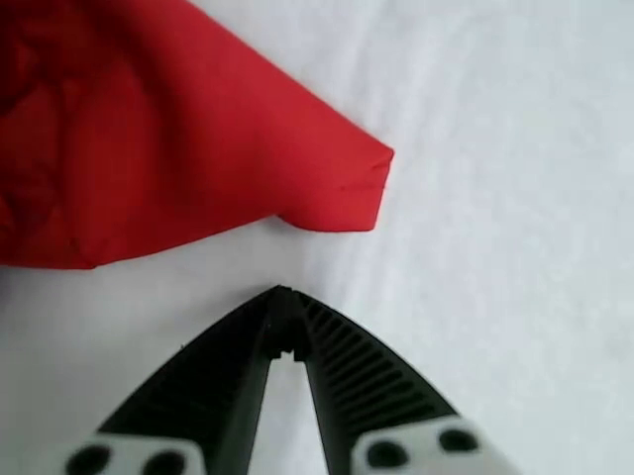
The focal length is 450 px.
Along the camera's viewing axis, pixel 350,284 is 0.128m out.
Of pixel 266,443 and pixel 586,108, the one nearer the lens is pixel 586,108.
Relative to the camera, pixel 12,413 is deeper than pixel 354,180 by 0.032m.
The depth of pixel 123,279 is 0.137m.
